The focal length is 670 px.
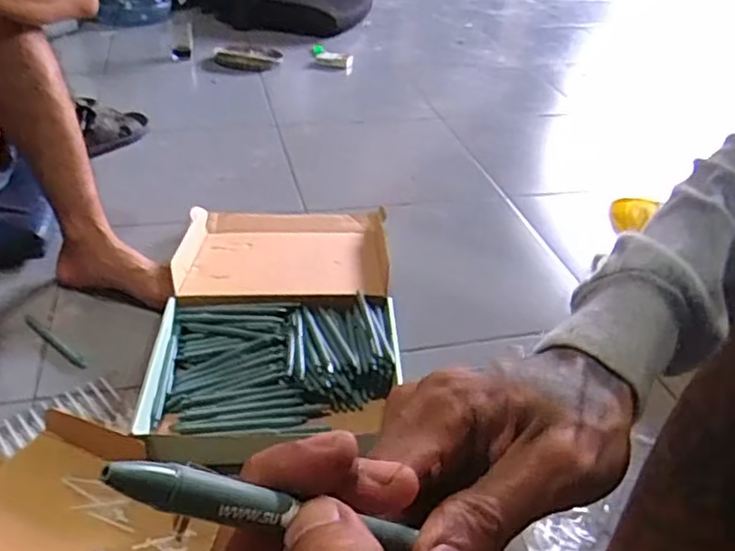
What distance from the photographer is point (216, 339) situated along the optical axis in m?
0.89

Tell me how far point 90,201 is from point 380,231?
0.45 metres

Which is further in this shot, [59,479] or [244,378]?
[244,378]

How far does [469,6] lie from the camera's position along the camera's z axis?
2309mm

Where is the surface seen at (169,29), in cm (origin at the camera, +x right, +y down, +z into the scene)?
(-53.1, -66.2, 182.2)

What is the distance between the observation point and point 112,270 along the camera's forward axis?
38.10 inches

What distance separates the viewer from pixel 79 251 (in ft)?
3.19

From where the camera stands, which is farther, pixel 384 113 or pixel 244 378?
pixel 384 113

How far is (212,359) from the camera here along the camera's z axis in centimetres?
87.0

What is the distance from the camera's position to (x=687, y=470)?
15.45 inches

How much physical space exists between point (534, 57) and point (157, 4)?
1150 millimetres

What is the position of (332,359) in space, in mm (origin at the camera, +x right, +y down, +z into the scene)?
(-44, 104, 842)

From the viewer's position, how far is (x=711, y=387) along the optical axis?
0.38 metres

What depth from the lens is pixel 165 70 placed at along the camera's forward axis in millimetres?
1758

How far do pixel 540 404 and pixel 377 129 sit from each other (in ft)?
4.65

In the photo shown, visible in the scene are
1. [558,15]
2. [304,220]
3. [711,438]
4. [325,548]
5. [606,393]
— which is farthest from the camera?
[558,15]

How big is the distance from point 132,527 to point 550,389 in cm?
58.6

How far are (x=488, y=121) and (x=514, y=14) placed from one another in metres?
0.96

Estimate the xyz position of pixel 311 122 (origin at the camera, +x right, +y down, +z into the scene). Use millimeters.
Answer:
(-131, -360, 1582)

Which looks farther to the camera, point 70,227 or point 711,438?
point 70,227

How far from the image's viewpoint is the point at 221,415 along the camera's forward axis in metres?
0.80

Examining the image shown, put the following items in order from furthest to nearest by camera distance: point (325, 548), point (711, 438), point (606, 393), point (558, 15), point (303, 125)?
point (558, 15) > point (303, 125) > point (711, 438) > point (606, 393) > point (325, 548)

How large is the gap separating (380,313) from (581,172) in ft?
3.14
